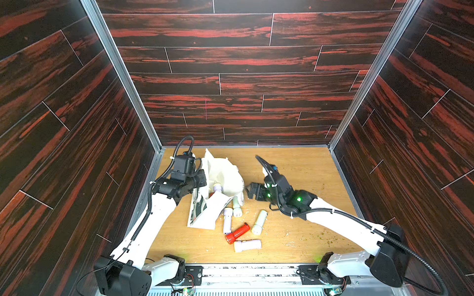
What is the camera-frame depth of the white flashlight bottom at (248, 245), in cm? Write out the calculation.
Real span ≈ 12.3 cm
Opposite edges: (234, 246), (261, 244)
Span in pixels = √((261 - 234)² + (246 - 244)²) = 27 px
Focal length ≈ 180 px
Depth = focal length · real span / span in pixels = 180 · 12.3 / 27 = 82.0 cm
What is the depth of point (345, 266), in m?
0.569
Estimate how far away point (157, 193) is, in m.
0.506
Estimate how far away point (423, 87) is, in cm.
63.8
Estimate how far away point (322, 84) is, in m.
0.913
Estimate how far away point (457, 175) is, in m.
0.542
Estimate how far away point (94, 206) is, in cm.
72.0
